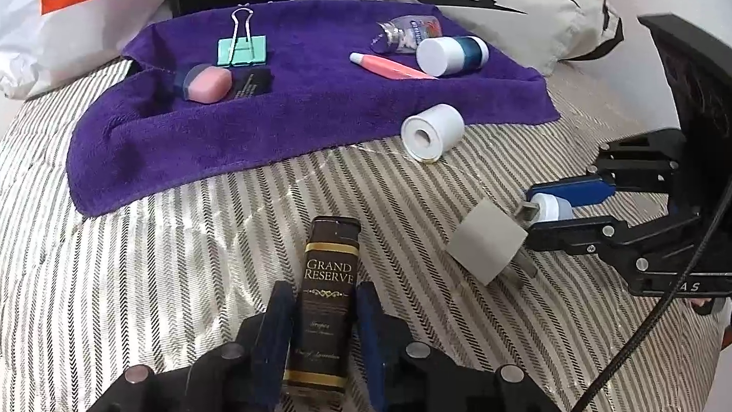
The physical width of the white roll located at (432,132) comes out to 0.028 m.
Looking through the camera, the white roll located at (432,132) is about 0.168 m away.
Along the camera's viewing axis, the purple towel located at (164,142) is 0.146 m out.
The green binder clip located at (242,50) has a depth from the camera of 0.240 m.
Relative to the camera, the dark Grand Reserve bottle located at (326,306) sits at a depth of 0.116 m.
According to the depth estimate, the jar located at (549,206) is 0.140 m from the camera.
